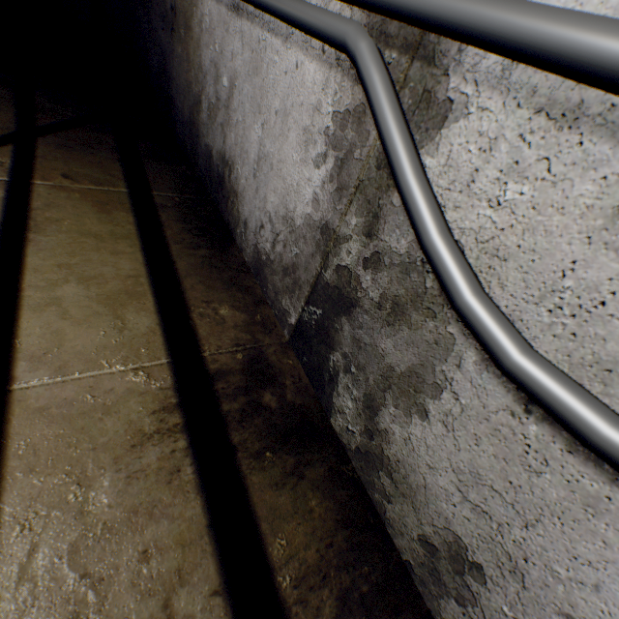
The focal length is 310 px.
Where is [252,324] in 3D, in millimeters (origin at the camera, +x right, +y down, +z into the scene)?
(-259, 69, 1418)

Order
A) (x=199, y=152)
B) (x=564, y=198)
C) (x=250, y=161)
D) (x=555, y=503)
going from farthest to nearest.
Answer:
(x=199, y=152) → (x=250, y=161) → (x=555, y=503) → (x=564, y=198)

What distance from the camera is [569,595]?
583mm

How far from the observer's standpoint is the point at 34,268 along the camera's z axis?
4.05 feet

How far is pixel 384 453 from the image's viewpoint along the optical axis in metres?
0.96

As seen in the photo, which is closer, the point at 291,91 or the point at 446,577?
the point at 446,577

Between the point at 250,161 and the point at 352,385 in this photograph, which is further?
the point at 250,161

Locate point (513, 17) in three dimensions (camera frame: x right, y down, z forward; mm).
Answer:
(314, -450, 478)

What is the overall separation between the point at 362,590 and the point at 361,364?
2.03ft

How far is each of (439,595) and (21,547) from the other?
1.04 metres

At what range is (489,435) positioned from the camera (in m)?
0.68

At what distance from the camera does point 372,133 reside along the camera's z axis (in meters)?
0.86

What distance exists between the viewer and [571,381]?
1.54 ft

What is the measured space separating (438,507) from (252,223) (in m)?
1.40

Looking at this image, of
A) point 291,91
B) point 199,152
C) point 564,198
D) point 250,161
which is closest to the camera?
point 564,198

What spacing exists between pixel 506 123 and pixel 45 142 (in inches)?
97.8

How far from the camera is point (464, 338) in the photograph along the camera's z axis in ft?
2.31

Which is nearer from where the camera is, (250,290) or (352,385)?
(352,385)

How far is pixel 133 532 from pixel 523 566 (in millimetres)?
902

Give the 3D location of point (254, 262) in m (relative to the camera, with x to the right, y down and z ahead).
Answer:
(-0.29, -0.25, 1.64)

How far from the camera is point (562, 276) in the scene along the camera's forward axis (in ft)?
1.76

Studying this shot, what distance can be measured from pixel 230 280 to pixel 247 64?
103 centimetres

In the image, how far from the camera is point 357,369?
1.03 metres
